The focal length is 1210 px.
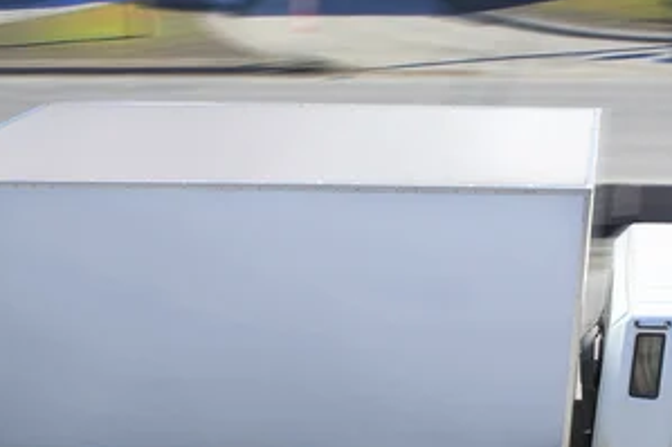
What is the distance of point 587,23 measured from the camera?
32803 mm

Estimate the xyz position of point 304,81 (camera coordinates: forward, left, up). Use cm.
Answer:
(2536, 62, 291)

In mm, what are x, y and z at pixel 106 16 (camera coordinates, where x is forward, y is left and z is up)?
(36938, 6671, 6046)

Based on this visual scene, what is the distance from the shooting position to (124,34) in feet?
108

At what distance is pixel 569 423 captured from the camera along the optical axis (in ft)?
21.5

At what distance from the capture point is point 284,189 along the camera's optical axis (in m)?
6.45

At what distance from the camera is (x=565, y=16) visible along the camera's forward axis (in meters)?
34.2

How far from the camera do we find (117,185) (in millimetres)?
6656

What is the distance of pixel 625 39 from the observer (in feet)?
98.6

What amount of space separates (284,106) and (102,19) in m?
29.3

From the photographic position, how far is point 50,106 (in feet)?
29.2

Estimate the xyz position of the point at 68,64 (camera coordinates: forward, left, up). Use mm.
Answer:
(28614, 6033, 3602)

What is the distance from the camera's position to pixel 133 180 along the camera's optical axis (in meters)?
6.66

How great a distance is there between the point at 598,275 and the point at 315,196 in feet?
20.5
